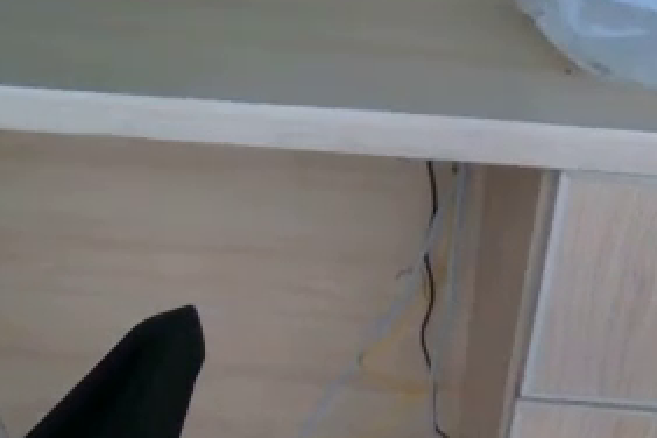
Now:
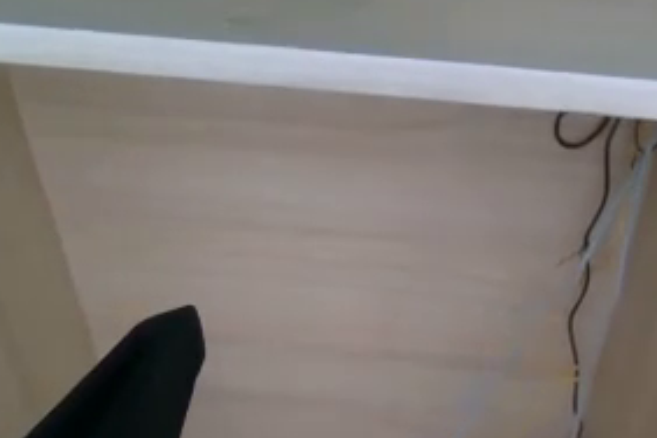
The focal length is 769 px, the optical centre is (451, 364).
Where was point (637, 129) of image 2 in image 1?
hidden
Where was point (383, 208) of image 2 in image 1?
[208, 221]
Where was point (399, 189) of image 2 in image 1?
[221, 202]
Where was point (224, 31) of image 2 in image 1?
out of view
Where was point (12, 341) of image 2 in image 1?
out of view
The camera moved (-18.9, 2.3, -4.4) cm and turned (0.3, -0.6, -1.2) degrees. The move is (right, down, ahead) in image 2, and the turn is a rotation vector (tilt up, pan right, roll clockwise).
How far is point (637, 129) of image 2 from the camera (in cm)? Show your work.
Match in image 1: hidden, so can't triangulate
Estimated depth ≈ 84.6 cm
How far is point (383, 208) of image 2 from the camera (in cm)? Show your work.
Match in image 1: (208, 221)
Lens distortion: small
With the camera's turn undone = (208, 221) rotated by (-0.3, 0.6, 1.2) degrees = (220, 221)
Parallax in x = 220 - 383 = -163 px
Pixels from centre = 220 - 451 = -231 px
Depth = (focal length · move right - pixels from centre · move ahead) / parallax = (769 · (-18.9) - (-231) · (-4.4)) / (-163) = (-14534.1 - 1016.4) / (-163) = -15550.5 / (-163) = 95.4 cm
